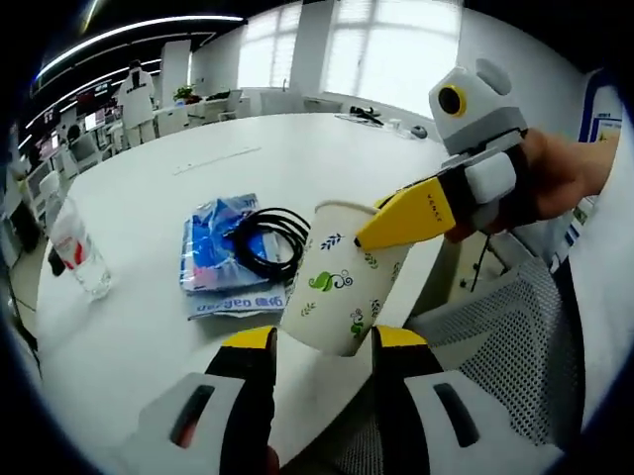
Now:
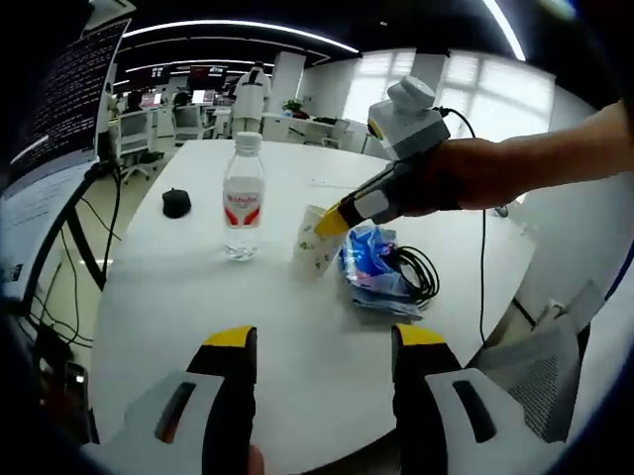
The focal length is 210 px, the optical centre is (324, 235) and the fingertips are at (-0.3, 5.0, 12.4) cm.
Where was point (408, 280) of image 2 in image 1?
[265, 257]
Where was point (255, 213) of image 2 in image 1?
[78, 250]
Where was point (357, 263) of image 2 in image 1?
[196, 258]
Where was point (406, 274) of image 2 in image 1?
[268, 247]
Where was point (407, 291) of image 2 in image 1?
[262, 274]
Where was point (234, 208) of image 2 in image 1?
[63, 254]
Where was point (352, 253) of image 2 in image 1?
[192, 246]
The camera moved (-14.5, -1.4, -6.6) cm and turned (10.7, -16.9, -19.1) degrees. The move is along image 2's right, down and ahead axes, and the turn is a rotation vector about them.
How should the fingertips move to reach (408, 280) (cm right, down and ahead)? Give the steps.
Same point in image 1: (265, 257)
Lens distortion: too large to triangulate
Depth ≈ 30.3 cm
Right of the camera ≈ 13.1 cm
Down from the camera ≈ 7.0 cm
Offset = (right, down, depth) - fingertips = (13.1, 7.0, 30.3) - (-0.3, 5.0, 12.4) = (13.4, 2.0, 17.9) cm
Between the fingers? no
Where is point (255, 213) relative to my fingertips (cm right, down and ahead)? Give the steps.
Same point in image 1: (78, 250)
Lens distortion: too large to triangulate
Depth ≈ 25.4 cm
Right of the camera ≈ -8.7 cm
Down from the camera ≈ -2.8 cm
Offset = (right, down, depth) - fingertips = (-8.7, -2.8, 25.4) - (-0.3, 5.0, 12.4) = (-8.4, -7.8, 13.0) cm
Between the fingers? no
